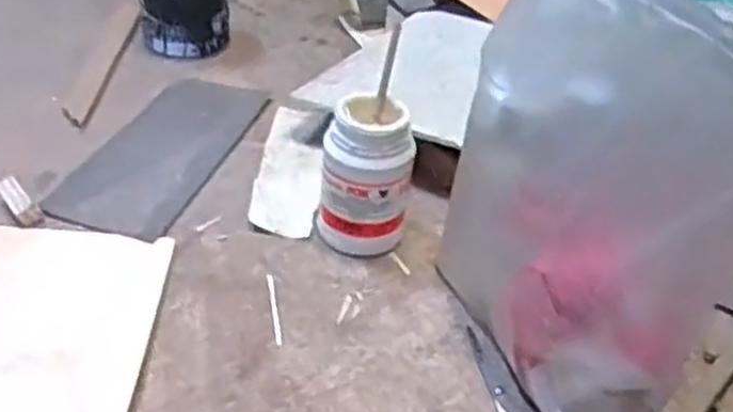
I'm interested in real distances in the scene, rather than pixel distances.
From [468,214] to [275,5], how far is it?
0.58 meters

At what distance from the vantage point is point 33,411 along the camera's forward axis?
565 mm

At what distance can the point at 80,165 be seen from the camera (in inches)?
31.60

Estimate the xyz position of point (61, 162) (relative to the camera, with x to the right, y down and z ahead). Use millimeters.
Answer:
(-302, -43, 800)

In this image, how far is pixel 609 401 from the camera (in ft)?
1.84

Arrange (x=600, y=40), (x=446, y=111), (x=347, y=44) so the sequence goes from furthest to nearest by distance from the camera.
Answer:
(x=347, y=44) > (x=446, y=111) > (x=600, y=40)

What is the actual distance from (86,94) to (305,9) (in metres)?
0.35

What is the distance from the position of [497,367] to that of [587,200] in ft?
0.56

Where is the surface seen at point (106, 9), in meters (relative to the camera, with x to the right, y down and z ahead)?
(-0.337, -0.255, 1.047)

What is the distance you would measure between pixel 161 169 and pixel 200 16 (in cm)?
24.0

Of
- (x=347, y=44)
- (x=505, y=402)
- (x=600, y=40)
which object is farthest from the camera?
(x=347, y=44)

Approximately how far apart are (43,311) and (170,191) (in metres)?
0.18

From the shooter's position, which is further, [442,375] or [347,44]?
[347,44]

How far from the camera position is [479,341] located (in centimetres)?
67.4

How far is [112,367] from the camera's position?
1.996 feet

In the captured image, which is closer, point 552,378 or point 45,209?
point 552,378

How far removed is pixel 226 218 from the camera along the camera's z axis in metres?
0.76

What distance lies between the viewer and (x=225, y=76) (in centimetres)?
98.1

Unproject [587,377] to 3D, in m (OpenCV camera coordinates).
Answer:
(0.151, 0.117, 0.563)

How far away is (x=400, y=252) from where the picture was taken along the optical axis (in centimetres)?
74.7

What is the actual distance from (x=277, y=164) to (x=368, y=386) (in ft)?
0.93

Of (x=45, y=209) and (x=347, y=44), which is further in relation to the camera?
(x=347, y=44)

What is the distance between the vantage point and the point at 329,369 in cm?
63.0
